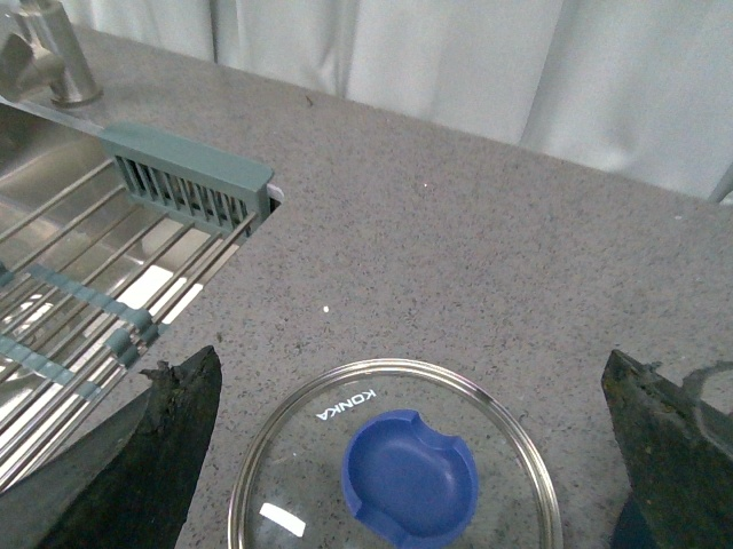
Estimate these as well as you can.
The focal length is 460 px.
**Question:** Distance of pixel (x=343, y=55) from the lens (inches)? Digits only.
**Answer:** 20.0

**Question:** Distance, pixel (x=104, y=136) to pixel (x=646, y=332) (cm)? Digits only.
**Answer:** 52.0

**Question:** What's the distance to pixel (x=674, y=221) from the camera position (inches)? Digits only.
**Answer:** 16.0

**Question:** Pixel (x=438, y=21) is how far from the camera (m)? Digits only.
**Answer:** 0.429

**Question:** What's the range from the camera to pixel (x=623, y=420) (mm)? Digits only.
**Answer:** 93

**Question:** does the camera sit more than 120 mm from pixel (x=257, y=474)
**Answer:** Yes.

